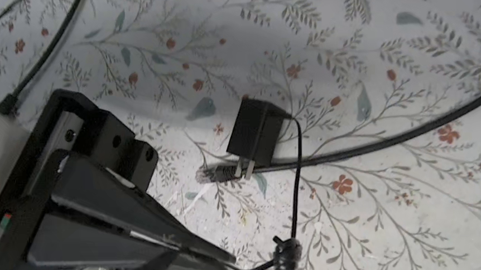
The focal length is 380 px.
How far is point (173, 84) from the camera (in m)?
0.383
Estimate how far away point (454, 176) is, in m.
0.291
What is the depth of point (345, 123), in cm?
32.4
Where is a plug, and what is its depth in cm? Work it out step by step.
Position in the image: (260, 117)
Opposite edges: (231, 132), (275, 147)
Span in the image = √((275 - 231)² + (147 - 132)²) = 46 px
Real span ≈ 3.9 cm
Distance = focal length × real span / span in the image = 380 × 3.9 / 46 = 32.2 cm
